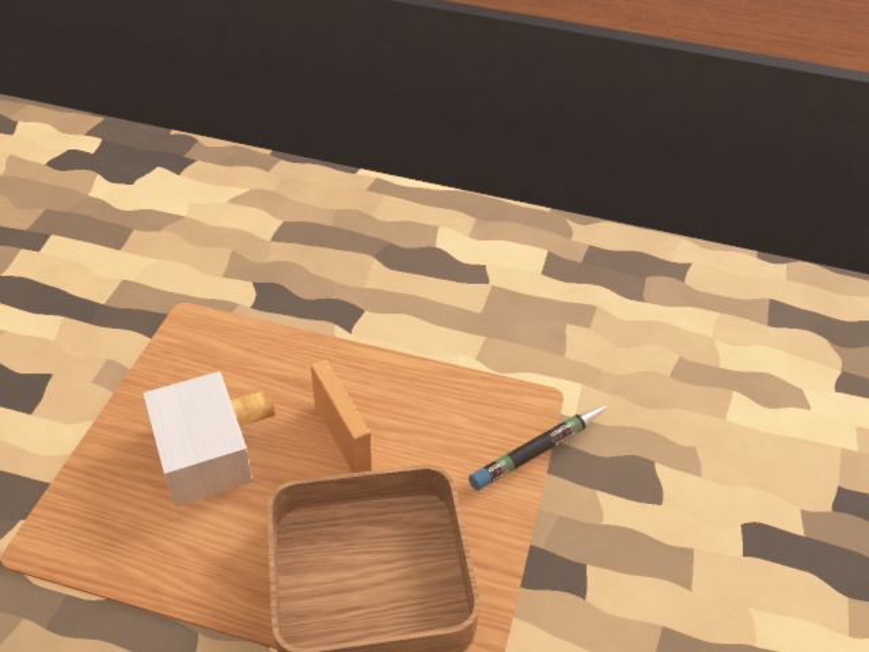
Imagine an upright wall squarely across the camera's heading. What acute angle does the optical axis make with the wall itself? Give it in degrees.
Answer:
44°
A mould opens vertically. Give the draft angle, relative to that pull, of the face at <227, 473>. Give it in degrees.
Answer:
0°
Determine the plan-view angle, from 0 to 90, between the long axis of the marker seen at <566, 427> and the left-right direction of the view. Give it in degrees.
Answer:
34°
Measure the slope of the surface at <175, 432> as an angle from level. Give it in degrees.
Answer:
0°
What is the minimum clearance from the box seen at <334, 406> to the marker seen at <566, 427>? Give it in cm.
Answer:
7.0 cm
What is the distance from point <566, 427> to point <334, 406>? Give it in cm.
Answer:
17.4 cm
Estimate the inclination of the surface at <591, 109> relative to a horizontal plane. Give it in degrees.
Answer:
90°
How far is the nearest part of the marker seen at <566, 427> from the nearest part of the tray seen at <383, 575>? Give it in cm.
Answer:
2.2 cm
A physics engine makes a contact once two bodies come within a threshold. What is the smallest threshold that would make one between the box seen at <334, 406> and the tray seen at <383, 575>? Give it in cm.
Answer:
1.8 cm
